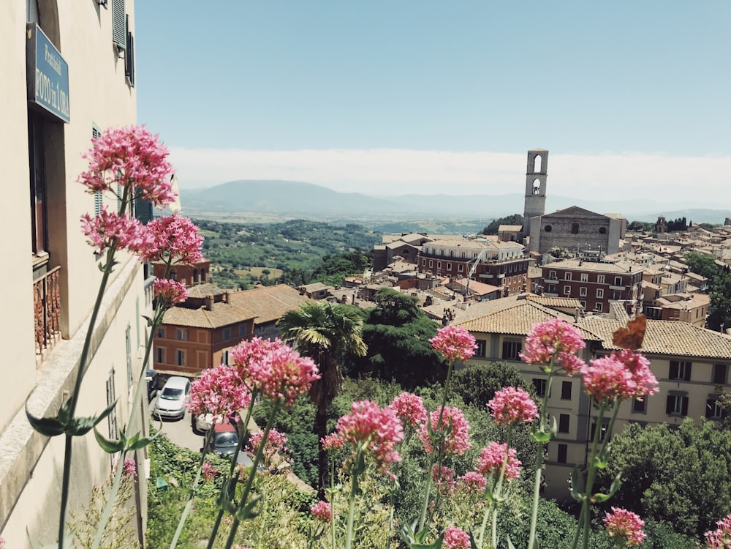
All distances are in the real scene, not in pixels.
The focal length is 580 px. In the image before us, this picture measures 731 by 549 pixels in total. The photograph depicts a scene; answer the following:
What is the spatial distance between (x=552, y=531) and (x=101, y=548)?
18.4 m

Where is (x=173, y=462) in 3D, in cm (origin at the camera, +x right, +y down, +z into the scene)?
(-553, 542, 1677)

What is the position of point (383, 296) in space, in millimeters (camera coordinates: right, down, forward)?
(1086, 1352, 35281)

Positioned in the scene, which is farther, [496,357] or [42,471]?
[496,357]

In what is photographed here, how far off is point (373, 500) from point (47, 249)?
16.5 ft

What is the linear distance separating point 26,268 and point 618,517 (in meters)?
4.25

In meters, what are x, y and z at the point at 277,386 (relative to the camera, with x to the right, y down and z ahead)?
(-0.38, 0.48, 2.52)

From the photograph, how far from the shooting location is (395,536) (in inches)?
580

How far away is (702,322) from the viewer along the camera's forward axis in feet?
203

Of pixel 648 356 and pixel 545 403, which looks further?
pixel 648 356

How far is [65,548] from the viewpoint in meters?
2.30

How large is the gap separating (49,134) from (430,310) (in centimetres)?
3885

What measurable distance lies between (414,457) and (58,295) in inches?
692

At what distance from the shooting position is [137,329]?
11.3 meters

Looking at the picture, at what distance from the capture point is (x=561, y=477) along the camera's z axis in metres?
29.3

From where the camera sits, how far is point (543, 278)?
234ft

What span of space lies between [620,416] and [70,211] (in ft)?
97.4

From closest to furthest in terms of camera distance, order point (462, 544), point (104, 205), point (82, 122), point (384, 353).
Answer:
point (462, 544), point (82, 122), point (104, 205), point (384, 353)

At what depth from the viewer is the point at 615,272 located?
6519 centimetres

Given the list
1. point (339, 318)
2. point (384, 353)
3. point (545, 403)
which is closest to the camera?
point (545, 403)

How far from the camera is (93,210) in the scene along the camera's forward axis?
20.9 feet

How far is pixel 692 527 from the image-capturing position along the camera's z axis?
21.9m

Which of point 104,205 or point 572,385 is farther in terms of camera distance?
point 572,385
